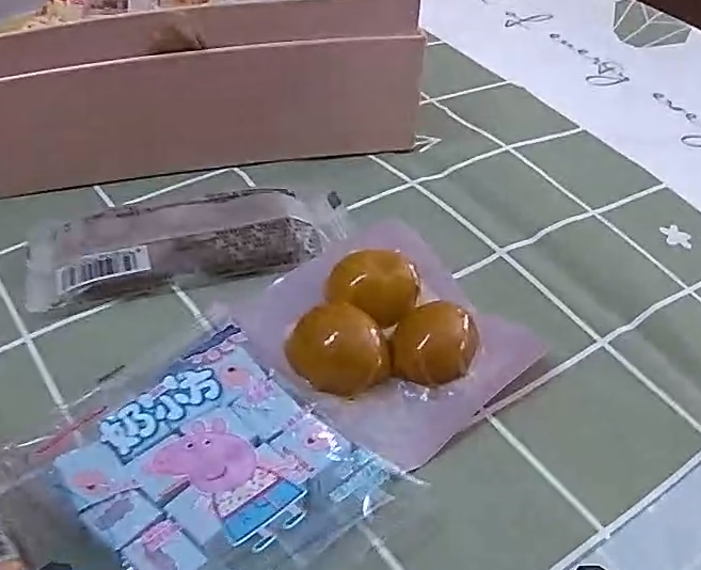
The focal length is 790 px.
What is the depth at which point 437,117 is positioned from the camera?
337mm

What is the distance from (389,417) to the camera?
0.215 metres

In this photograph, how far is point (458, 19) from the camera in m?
0.423

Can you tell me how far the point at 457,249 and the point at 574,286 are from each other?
0.042 metres

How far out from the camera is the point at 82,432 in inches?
7.91

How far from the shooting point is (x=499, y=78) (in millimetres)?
370

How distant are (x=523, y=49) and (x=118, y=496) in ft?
1.038

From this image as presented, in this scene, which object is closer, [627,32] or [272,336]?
[272,336]

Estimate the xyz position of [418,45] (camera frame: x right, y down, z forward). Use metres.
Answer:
(0.025, -0.089, 0.285)

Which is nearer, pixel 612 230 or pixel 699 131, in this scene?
pixel 612 230

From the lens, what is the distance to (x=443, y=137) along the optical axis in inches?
12.80

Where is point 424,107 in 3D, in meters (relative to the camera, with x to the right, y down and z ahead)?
(0.032, -0.078, 0.343)

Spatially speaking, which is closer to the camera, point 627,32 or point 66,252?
point 66,252

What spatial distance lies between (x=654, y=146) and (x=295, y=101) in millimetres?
163

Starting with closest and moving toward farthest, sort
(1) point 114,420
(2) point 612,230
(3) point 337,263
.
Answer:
(1) point 114,420
(3) point 337,263
(2) point 612,230

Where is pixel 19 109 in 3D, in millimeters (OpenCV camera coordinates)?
(-116, -65, 262)

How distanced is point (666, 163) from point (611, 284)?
96mm

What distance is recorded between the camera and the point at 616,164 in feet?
1.052

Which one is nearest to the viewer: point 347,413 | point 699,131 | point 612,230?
point 347,413

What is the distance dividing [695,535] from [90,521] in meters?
0.154

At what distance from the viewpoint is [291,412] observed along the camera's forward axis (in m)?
0.196

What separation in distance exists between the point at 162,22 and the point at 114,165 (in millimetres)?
59

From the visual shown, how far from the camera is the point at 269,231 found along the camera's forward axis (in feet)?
0.855
